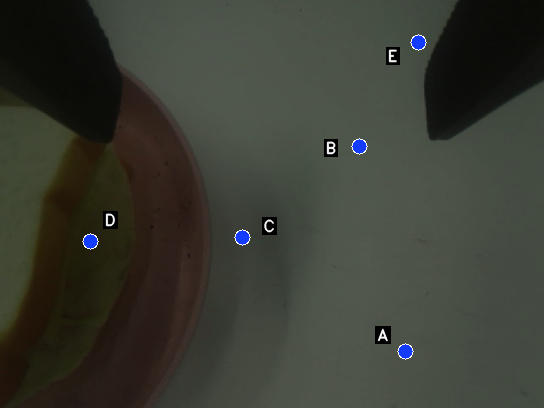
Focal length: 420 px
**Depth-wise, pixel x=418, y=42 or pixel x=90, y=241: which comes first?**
The closer one is pixel x=90, y=241.

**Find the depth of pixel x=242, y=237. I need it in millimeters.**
214 mm.

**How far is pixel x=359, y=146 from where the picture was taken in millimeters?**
Roughly 223 mm from the viewpoint.

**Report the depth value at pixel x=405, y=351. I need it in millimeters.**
I'd say 201 mm.

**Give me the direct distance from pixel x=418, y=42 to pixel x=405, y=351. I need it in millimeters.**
I'd say 164 mm.

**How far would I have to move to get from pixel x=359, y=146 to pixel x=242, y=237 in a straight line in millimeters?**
They're about 77 mm apart.

